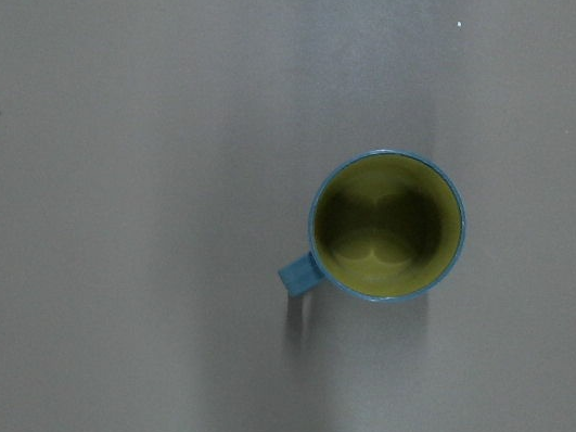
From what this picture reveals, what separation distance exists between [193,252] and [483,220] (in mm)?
213

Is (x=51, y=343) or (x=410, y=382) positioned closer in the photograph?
(x=410, y=382)

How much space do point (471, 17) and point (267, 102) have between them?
0.521 ft

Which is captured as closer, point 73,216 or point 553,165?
point 553,165

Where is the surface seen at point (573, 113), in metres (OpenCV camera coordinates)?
(0.200, -0.072, 0.355)

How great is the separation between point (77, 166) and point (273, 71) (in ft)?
0.557

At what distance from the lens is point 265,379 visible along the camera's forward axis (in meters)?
0.370

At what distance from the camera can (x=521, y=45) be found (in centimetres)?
36.1

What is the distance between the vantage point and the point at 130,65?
391 mm

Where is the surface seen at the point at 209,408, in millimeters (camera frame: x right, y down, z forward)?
(-59, 145, 373)

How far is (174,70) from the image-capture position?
38.7 centimetres

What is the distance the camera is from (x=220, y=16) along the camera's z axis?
38.5cm

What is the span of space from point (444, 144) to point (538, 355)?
0.532 feet

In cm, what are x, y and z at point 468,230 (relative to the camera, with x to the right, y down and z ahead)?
(12.9, 1.1, 35.9)

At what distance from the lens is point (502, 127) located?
1.179 feet

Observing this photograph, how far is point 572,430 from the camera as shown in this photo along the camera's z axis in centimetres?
34.5

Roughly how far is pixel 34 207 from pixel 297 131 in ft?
0.709

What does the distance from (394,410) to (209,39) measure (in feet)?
1.009

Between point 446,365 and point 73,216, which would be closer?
point 446,365

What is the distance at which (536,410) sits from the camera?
13.71 inches

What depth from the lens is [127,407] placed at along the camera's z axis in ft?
1.246
